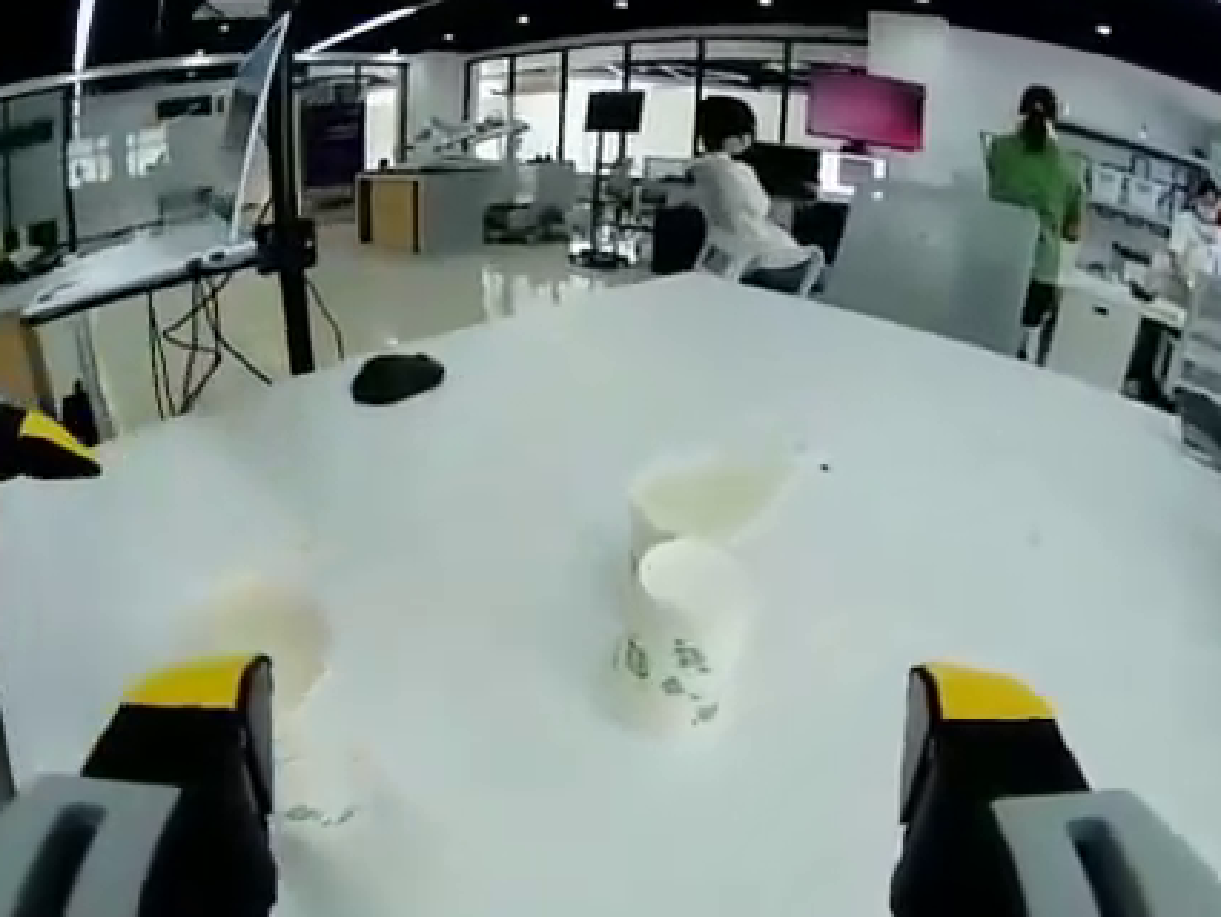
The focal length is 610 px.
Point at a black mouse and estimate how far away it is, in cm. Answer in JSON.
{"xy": [388, 379], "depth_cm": 58.9}
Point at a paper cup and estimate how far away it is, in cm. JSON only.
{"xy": [686, 608], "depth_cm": 22.4}
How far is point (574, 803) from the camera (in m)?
0.214
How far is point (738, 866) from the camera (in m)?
0.182
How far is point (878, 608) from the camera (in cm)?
32.9
